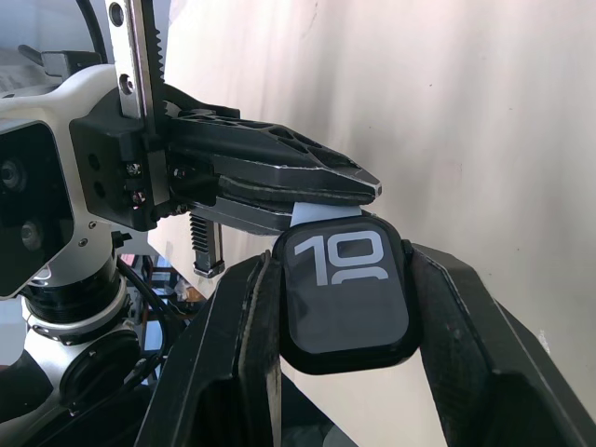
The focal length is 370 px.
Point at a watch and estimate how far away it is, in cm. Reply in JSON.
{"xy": [346, 289], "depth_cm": 8.7}
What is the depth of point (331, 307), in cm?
8.5
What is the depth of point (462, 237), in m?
0.132
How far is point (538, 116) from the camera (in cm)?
11.3
